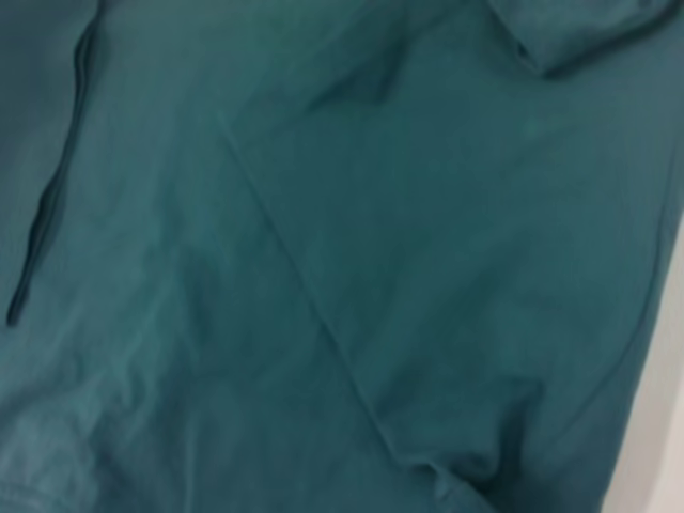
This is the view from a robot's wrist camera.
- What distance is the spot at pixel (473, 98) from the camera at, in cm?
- It's 26.2 centimetres away.
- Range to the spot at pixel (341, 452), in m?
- Estimated at 0.223 metres.
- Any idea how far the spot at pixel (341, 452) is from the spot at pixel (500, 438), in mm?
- Estimated: 54 millimetres.
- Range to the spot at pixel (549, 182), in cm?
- I'd say 24.1 centimetres.
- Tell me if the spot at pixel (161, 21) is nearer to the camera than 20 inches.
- yes
